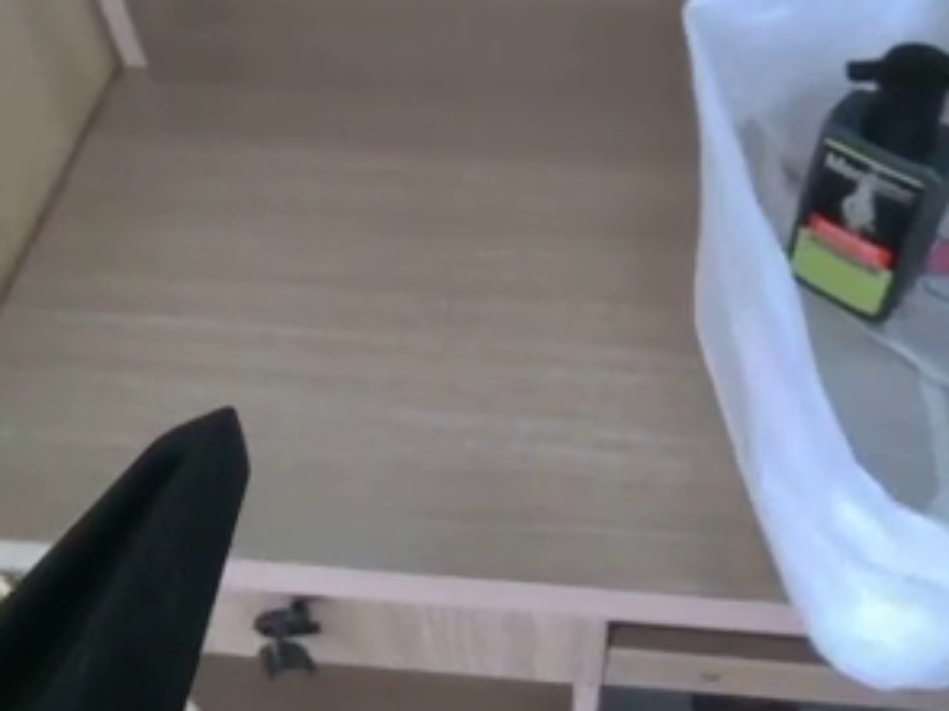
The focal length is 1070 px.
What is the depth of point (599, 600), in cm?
44.1
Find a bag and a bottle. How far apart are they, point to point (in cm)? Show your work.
Bag: at (889, 419), depth ≈ 48.4 cm
Bottle: at (889, 152), depth ≈ 44.5 cm
Gap in the image plane ≈ 11.0 cm
Depth gap = 48.4 - 44.5 = 3.9 cm
Total distance = √(gap in the image plane² + depth gap²) = √(11.0² + 3.9²) = 11.7 cm
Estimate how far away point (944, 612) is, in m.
0.373
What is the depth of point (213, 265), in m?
0.533
